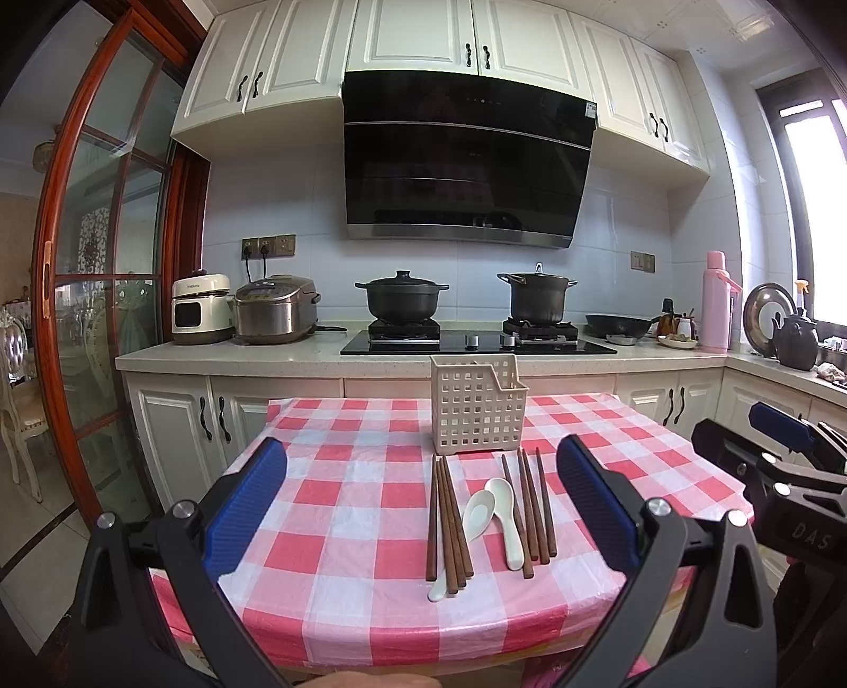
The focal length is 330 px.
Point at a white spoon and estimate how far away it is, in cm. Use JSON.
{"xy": [504, 498], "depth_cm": 35.9}
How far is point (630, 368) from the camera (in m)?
0.79
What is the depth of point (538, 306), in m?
1.00
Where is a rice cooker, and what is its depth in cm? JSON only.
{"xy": [201, 304], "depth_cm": 91.0}
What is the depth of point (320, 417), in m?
0.65
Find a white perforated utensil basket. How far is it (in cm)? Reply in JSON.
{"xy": [477, 392], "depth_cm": 48.4}
